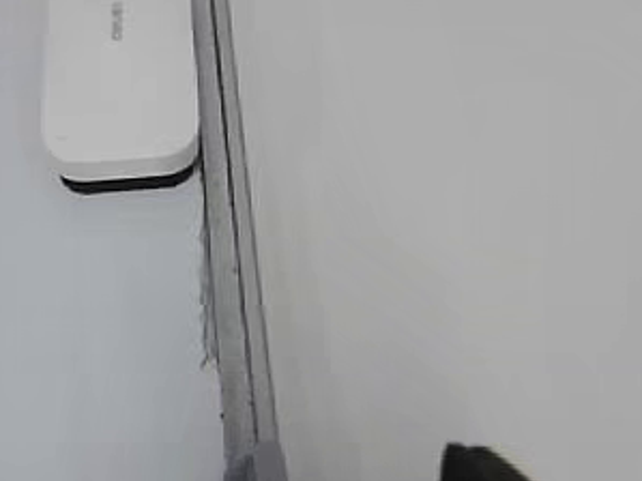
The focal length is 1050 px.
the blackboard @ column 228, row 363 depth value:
37cm
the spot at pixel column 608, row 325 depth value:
40cm
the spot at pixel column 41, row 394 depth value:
37cm
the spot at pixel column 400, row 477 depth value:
36cm
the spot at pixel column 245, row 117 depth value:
46cm
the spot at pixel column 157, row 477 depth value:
35cm
